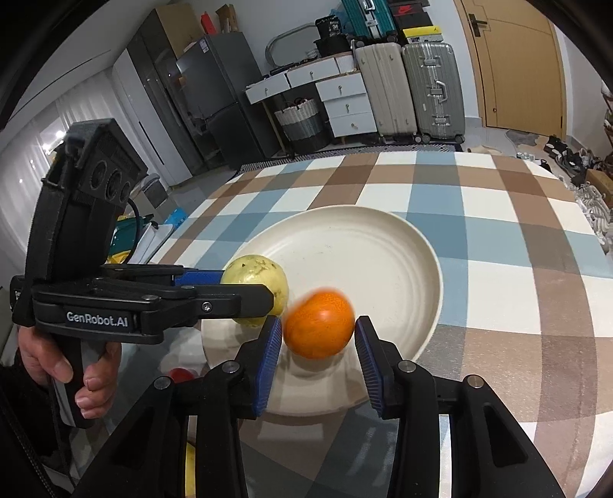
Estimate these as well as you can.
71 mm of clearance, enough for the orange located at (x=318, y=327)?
yes
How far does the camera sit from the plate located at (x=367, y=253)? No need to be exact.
Depth: 0.21 m.
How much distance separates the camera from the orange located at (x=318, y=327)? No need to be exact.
Looks like 0.11 m.
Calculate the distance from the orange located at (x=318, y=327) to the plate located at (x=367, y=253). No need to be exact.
Roughly 0.12 m.
